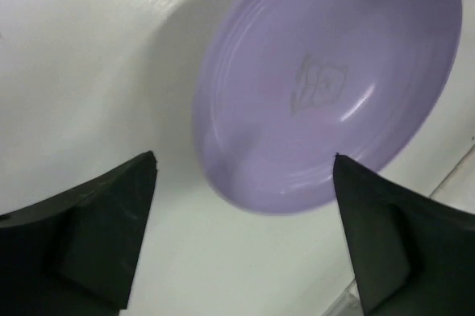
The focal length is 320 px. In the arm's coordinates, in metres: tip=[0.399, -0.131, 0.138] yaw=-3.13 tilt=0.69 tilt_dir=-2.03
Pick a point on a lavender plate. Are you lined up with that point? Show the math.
Lavender plate: at (330, 58)
Going straight down, the gripper lands at: (221, 134)
Gap right in the image ≈ 0.080 m
Gap up in the image ≈ 0.042 m
Image right, in the arm's axes = (cos(yaw), sin(yaw)) = (cos(-3.13), sin(-3.13)) = (-1.000, -0.012)
Image up, in the arm's axes = (-sin(yaw), cos(yaw)) = (0.012, -1.000)
Move = gap right × image right + gap up × image up = 0.080 × (-1.000, -0.012) + 0.042 × (0.012, -1.000) = (-0.079, -0.043) m
New position = tip + move = (0.399, -0.131) + (-0.079, -0.043) = (0.320, -0.174) m
Length of the move = √((-0.079)² + (-0.043)²) = 0.090 m
Lined up (within 0.02 m)? 0.090 ≥ 0.02, so no
